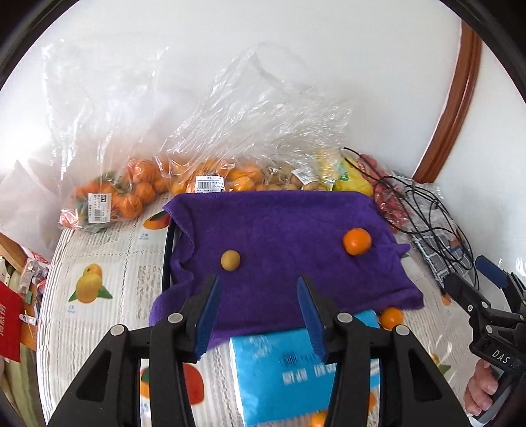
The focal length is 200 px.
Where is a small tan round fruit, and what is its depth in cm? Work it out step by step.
Pixel: (229, 260)
Edges: (230, 250), (230, 271)
Apparent span = 271 − 250 = 21 px
Real span ≈ 2.6 cm
Distance from the camera = focal length × real span ÷ apparent span = 200 × 2.6 ÷ 21 = 24.8 cm
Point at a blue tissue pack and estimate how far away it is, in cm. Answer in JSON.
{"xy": [296, 367], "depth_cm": 13.9}
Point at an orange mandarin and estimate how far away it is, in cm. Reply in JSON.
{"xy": [357, 241], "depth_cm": 27.0}
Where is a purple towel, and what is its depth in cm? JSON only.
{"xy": [289, 243], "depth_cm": 29.5}
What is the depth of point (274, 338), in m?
0.157
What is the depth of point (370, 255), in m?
0.292
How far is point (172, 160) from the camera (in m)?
0.293
